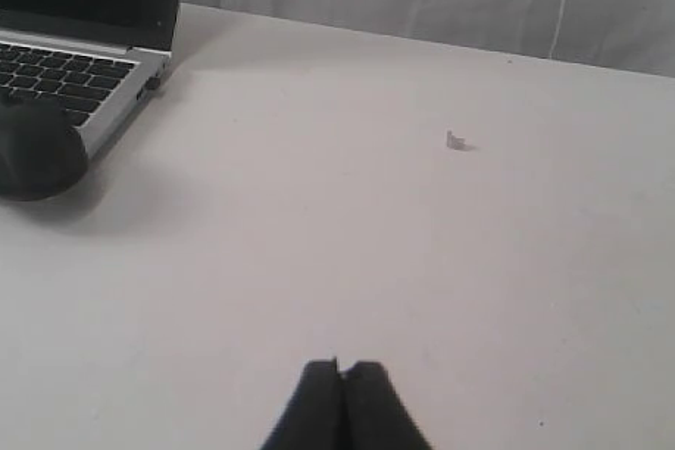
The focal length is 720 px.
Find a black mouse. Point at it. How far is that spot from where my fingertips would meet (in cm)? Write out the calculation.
Where the fingertips would meet: pixel (344, 413), depth ~ 12.0 cm
Black mouse: pixel (21, 147), depth ~ 40.8 cm
Ahead = object depth - fingertip depth = 40.8 - 12.0 = 28.8 cm
Right of the fingertips ~ -17.7 cm
Down from the fingertips ~ -7.2 cm
Distance = sqrt(ahead**2 + right**2 + down**2) = sqrt(28.8**2 + (-17.7)**2 + (-7.2)**2) = 34.6 cm
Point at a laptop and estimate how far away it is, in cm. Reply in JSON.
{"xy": [6, 40], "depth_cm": 56.3}
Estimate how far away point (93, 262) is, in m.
0.397
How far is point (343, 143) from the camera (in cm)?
52.0
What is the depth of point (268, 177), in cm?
47.7
